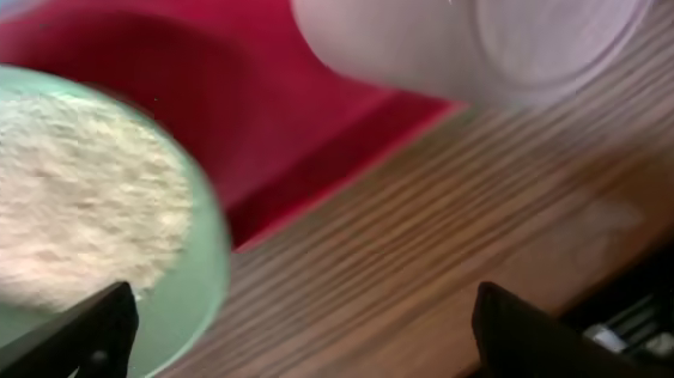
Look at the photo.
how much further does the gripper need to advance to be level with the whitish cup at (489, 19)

0.6 inches.

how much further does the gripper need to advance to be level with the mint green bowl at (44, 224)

2.0 inches.

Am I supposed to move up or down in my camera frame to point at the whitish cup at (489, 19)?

Up.

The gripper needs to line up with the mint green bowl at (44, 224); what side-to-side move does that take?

Left 3.9 inches.

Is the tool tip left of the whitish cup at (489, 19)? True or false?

True.

